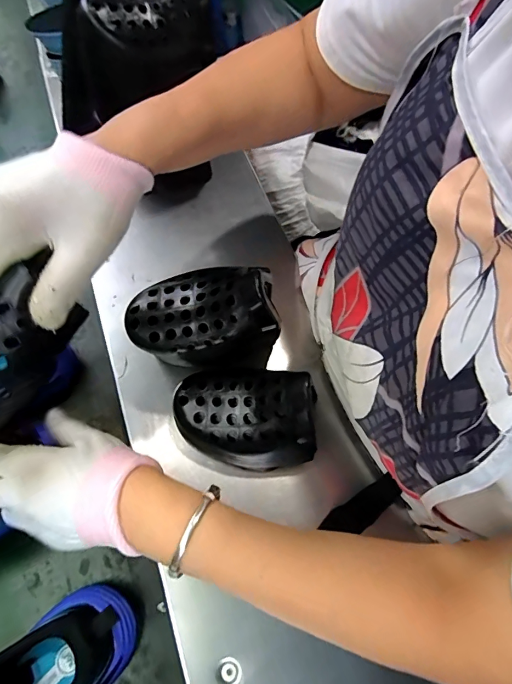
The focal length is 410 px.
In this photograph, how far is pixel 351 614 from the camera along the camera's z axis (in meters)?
0.23

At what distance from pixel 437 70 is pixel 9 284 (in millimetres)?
260

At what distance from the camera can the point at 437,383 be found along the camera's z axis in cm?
20.2

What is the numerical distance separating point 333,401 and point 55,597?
306 mm

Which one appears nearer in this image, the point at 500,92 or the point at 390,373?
the point at 500,92

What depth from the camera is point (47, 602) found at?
0.34 metres

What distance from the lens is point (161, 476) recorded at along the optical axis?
27.2cm

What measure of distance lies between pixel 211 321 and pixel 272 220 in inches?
9.49

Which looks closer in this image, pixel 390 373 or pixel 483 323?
pixel 483 323

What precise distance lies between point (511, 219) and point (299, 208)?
1.863 feet

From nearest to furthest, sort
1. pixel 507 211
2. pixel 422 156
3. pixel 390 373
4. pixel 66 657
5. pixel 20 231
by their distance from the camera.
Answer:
pixel 507 211 → pixel 422 156 → pixel 20 231 → pixel 390 373 → pixel 66 657

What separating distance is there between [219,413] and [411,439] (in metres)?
0.17

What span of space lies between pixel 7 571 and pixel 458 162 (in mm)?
457

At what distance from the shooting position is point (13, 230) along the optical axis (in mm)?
225

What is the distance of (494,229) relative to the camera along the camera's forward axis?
0.18 metres

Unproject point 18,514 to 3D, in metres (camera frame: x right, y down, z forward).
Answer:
(-0.161, 0.117, 0.275)

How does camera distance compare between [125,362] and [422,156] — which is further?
[125,362]

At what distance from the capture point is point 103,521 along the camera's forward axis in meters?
0.26

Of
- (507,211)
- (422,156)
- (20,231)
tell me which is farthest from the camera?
(20,231)

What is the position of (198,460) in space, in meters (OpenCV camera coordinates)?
(-0.055, 0.112, 0.386)

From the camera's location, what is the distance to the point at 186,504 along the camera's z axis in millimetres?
260

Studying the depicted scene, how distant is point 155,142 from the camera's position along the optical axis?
258mm

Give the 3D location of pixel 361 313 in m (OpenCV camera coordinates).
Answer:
(0.076, -0.021, 0.293)
